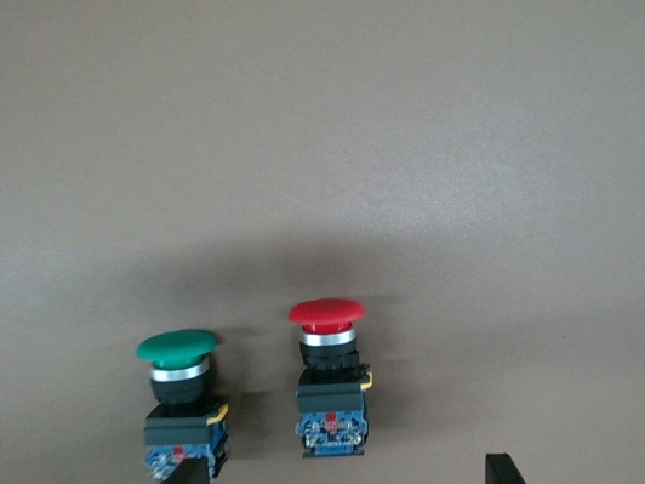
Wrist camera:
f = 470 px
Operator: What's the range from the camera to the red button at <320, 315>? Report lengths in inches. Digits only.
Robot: 9.3
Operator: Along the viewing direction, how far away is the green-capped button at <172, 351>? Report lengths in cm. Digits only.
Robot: 23.5
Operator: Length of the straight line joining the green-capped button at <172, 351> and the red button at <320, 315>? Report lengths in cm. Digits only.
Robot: 7.7
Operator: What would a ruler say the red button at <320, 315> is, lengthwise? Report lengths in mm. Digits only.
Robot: 37
